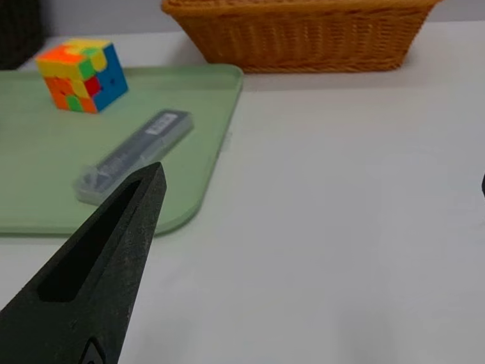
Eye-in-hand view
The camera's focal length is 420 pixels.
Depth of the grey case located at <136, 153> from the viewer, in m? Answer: The depth is 0.338 m.
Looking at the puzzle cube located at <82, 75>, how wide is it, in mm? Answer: Around 76 mm across.
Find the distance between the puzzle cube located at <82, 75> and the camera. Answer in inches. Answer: I'd estimate 15.7 in.
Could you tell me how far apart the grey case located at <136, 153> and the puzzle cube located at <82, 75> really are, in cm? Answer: It's about 12.7 cm.
